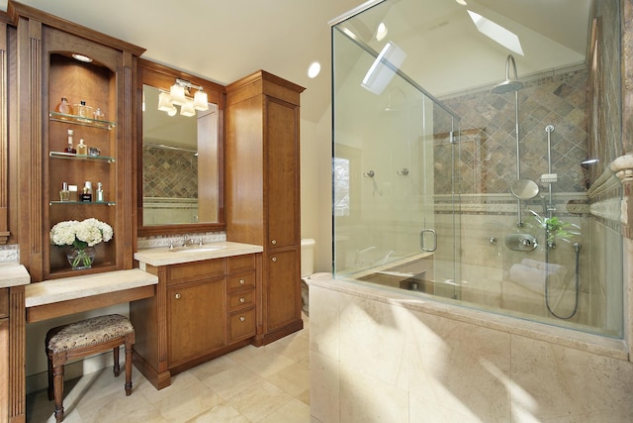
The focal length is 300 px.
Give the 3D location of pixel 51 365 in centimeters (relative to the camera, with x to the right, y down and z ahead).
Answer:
(-167, 97, 187)

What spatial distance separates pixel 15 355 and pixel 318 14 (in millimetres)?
3621

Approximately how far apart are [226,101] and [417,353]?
2912 mm

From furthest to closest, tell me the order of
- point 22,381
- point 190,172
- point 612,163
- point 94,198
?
point 190,172 → point 94,198 → point 22,381 → point 612,163

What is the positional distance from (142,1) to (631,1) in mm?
2747

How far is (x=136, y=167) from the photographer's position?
2.54 m

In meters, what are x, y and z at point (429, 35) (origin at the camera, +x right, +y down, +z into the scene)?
(0.94, -1.47, 2.47)

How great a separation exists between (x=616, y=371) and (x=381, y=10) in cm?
194

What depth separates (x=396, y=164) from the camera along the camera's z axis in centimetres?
230

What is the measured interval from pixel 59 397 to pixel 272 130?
2.43 metres

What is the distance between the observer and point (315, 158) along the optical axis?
4.38 meters

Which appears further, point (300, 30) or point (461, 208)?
point (300, 30)

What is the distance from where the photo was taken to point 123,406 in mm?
1907

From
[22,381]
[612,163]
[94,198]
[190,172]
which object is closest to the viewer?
[612,163]

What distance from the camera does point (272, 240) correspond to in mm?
2844

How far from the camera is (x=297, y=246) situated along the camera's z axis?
3100 mm

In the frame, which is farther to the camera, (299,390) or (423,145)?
(423,145)

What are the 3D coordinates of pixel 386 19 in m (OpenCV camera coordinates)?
(0.44, -1.21, 1.86)

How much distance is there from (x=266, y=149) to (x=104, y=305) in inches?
68.0

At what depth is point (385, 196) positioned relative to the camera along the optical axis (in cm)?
220

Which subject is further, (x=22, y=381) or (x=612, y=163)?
(x=22, y=381)

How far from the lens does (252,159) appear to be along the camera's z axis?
2822mm

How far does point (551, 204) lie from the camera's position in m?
1.84
